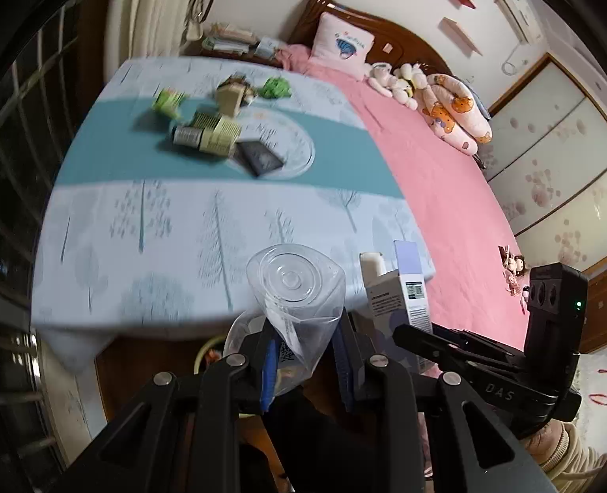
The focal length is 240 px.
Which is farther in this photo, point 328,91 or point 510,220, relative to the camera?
point 510,220

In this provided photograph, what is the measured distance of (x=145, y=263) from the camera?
0.752ft

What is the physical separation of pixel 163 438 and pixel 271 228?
0.288 m

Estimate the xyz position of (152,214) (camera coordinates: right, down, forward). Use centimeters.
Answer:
(-18.5, -4.0, 25.6)

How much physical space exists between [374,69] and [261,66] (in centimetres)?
116.6

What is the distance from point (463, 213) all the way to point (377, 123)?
585mm

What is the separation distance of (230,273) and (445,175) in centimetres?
124.2

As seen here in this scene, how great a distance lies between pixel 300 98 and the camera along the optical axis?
51.8cm

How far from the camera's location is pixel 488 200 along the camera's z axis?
4.566ft

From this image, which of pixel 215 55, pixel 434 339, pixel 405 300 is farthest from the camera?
pixel 215 55

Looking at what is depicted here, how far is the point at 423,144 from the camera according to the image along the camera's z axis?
1138 millimetres

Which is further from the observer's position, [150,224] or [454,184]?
[454,184]

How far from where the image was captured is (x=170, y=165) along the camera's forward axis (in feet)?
0.970

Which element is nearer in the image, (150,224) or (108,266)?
(108,266)

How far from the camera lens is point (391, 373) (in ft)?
0.227

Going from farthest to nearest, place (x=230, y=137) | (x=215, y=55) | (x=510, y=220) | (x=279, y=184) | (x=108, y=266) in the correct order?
1. (x=510, y=220)
2. (x=215, y=55)
3. (x=279, y=184)
4. (x=230, y=137)
5. (x=108, y=266)

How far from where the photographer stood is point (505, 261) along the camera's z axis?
40.59 inches

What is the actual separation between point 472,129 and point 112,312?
6.923ft

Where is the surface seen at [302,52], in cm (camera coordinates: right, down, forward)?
(-0.4, -107.5, 103.1)

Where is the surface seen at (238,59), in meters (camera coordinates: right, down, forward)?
(-0.325, -0.936, 0.917)

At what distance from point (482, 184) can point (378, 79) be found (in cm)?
112.8

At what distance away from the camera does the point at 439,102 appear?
1361mm

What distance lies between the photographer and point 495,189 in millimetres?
2029
